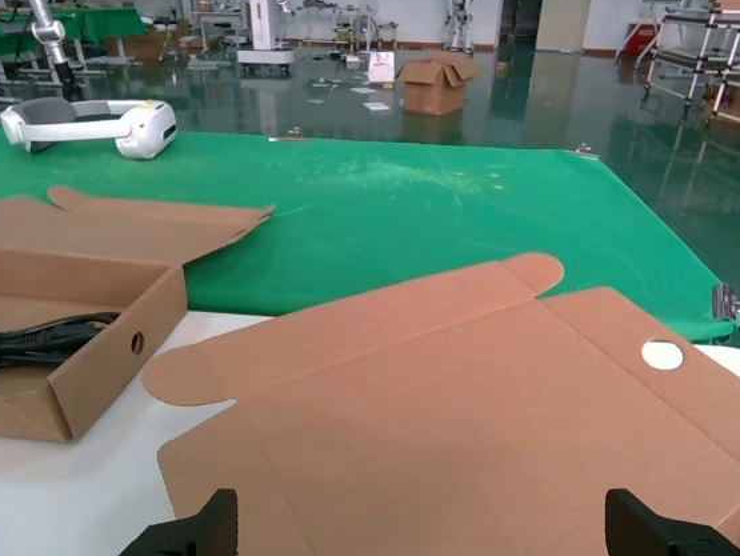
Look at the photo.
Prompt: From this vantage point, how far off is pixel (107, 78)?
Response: About 4.594 m.

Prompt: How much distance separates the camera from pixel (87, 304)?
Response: Close to 0.503 m.

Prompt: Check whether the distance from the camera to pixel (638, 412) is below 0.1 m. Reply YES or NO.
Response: NO

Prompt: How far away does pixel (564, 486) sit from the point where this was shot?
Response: Pixel (564, 486) sits about 0.245 m away.

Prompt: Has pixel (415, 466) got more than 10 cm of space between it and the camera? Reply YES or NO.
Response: YES

